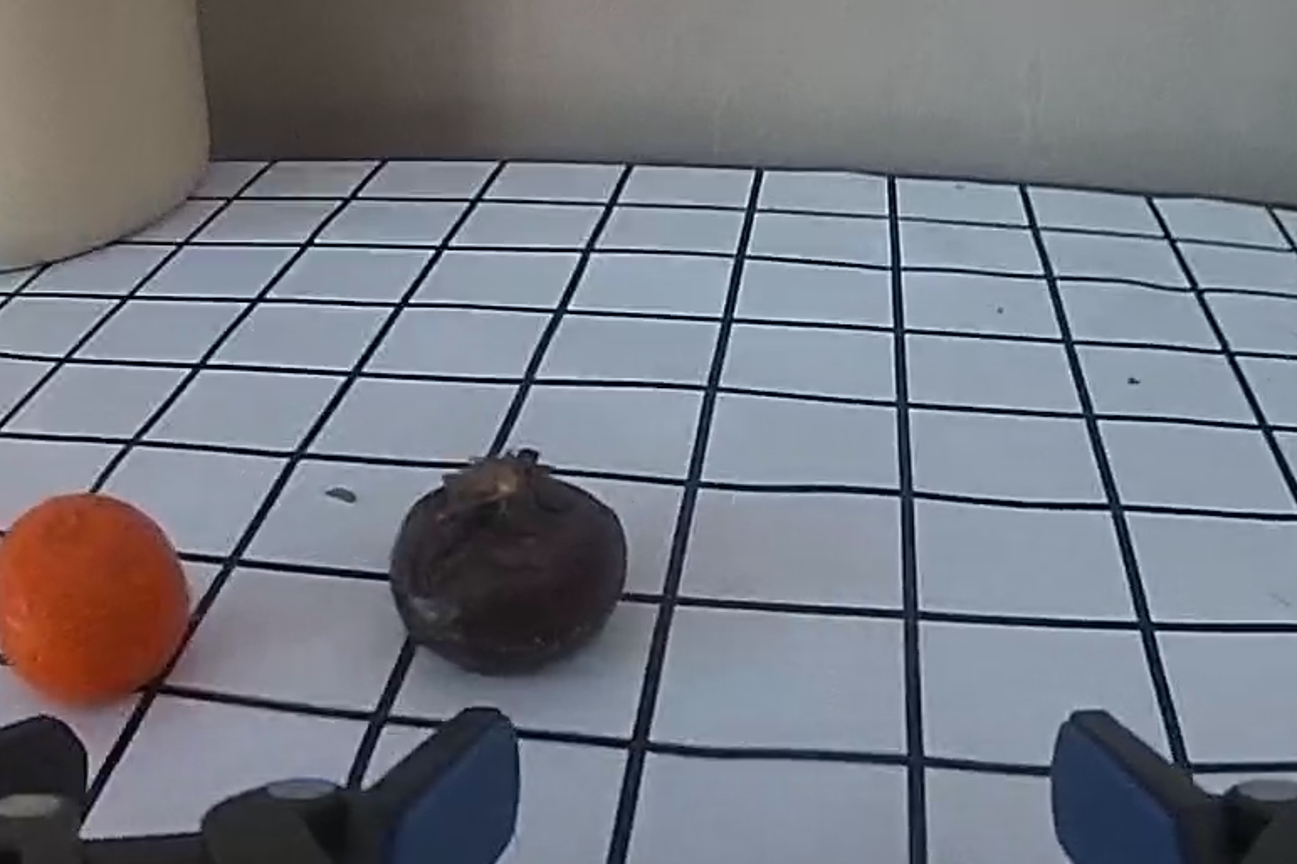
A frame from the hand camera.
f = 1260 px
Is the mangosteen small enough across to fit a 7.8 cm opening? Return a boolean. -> True
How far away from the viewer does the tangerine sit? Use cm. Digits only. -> 20.0
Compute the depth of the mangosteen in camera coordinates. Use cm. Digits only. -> 22.1
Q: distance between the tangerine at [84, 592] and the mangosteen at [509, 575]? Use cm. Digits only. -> 7.9
